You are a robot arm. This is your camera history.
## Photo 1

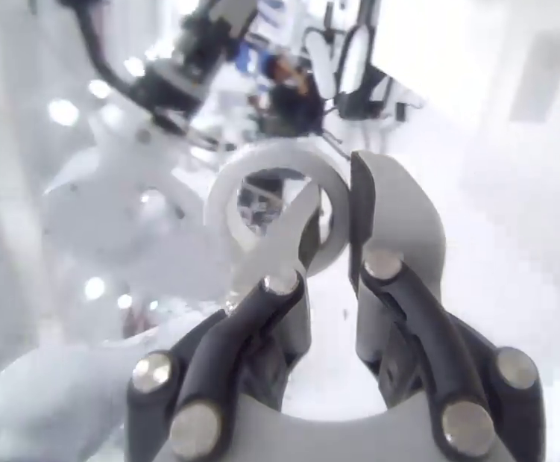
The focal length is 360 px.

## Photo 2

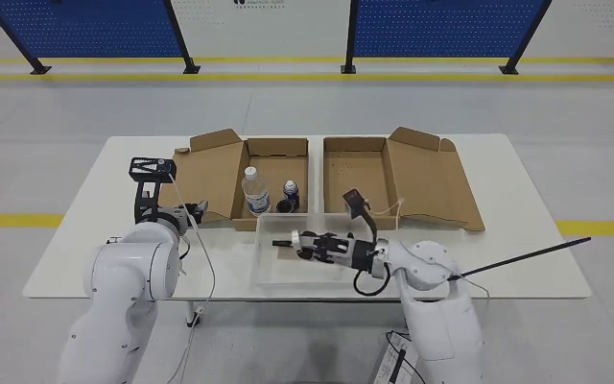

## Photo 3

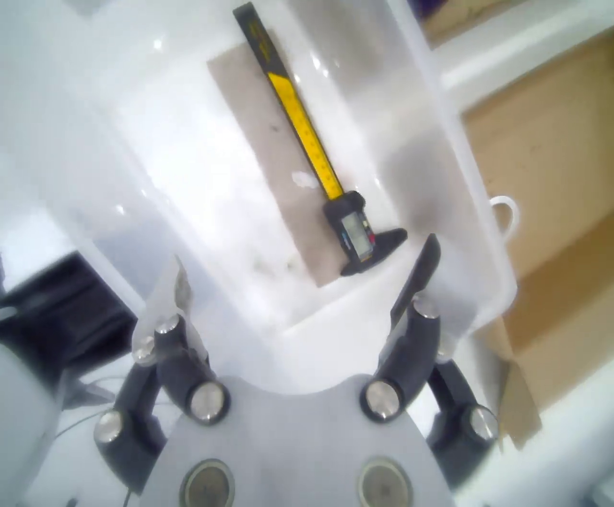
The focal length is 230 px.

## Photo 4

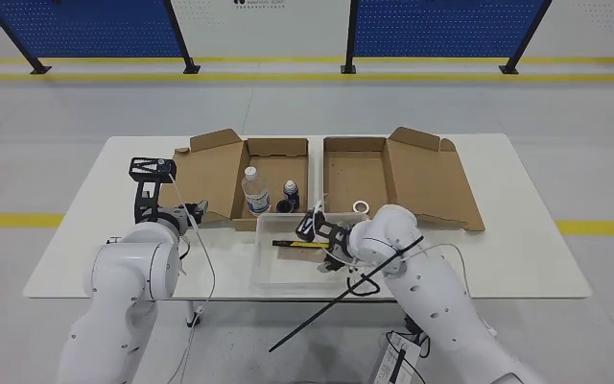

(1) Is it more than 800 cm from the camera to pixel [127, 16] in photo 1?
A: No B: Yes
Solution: A: No
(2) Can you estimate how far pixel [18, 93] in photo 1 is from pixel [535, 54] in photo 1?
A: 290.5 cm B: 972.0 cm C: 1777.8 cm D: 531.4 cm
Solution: D: 531.4 cm
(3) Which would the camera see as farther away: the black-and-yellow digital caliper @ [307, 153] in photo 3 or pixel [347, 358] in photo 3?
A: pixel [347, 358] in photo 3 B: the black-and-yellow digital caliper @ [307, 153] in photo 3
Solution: A: pixel [347, 358] in photo 3
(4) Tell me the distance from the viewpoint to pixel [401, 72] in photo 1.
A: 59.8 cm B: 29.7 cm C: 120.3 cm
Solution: A: 59.8 cm
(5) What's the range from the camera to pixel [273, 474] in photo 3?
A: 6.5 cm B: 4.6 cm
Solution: B: 4.6 cm
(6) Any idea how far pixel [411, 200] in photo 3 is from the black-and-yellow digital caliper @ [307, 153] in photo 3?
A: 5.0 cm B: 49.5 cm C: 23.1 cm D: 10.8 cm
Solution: D: 10.8 cm
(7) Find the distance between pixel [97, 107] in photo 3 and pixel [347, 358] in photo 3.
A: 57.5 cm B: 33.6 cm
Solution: B: 33.6 cm
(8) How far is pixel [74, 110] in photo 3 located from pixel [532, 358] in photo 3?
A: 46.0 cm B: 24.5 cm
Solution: A: 46.0 cm
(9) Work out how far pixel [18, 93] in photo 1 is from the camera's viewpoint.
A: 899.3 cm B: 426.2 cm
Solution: B: 426.2 cm
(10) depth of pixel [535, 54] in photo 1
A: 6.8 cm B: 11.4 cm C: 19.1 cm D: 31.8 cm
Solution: C: 19.1 cm
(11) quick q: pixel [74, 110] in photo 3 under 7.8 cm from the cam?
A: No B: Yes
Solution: A: No
